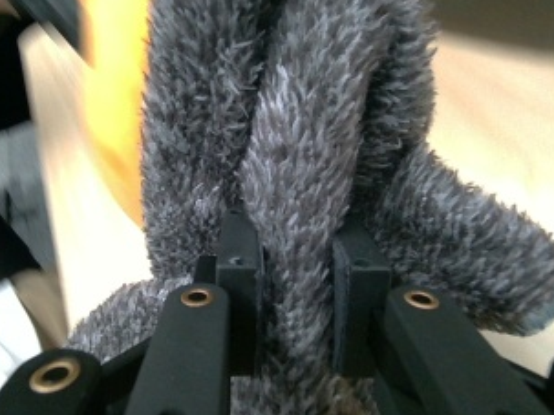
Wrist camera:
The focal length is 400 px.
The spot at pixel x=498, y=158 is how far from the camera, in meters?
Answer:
Approximately 0.216 meters.
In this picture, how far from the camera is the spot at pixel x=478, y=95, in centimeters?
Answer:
Approximately 24.3 centimeters.
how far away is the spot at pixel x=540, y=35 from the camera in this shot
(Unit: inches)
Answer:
Approximately 10.1 inches.
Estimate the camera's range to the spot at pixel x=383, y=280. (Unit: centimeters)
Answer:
Approximately 7.5 centimeters.
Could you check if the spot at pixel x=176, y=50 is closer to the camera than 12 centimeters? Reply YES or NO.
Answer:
YES.
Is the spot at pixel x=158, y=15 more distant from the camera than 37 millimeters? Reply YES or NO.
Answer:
YES.
